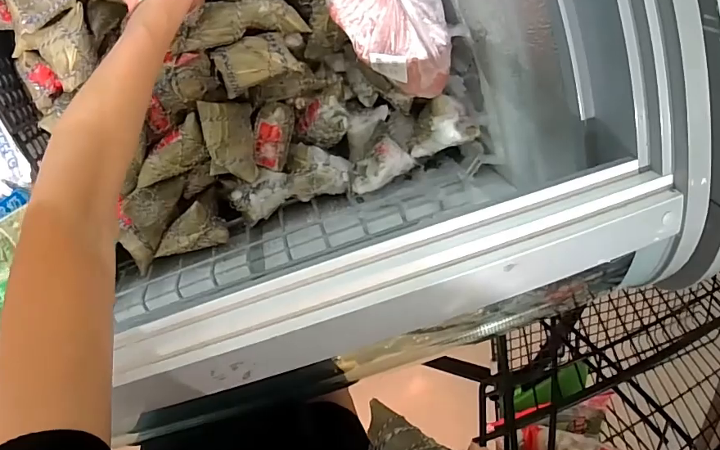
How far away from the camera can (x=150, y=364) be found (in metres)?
0.309

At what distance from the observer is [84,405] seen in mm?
191

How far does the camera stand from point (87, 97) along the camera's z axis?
281 mm

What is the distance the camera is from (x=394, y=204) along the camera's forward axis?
576 mm

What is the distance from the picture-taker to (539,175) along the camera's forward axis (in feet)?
1.620

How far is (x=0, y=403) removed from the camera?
0.174 m

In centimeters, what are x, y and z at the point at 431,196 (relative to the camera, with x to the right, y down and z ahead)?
(8.4, -3.4, 57.9)

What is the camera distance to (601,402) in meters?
0.609

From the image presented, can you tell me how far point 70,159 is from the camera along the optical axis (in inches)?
9.98

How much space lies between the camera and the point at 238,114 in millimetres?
562
